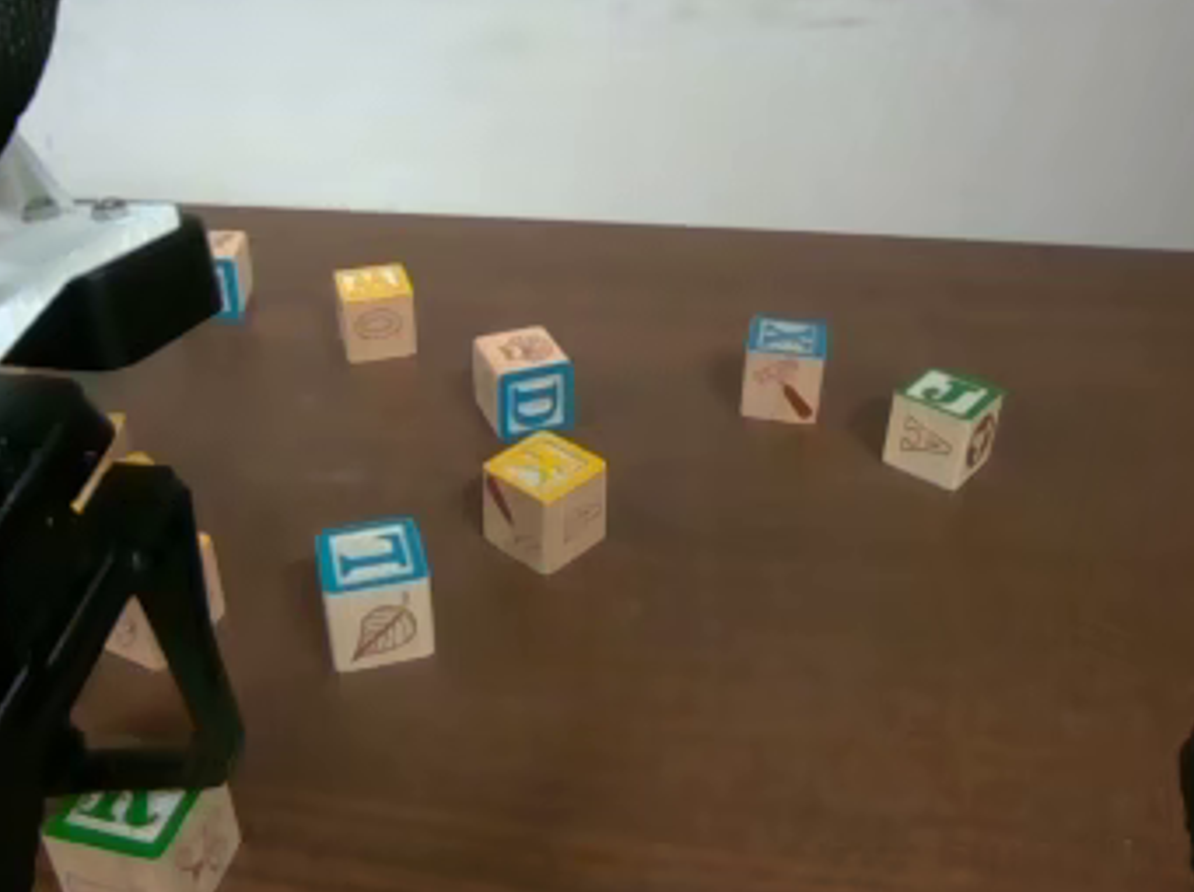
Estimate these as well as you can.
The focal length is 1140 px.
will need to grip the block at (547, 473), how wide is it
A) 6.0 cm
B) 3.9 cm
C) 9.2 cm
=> B
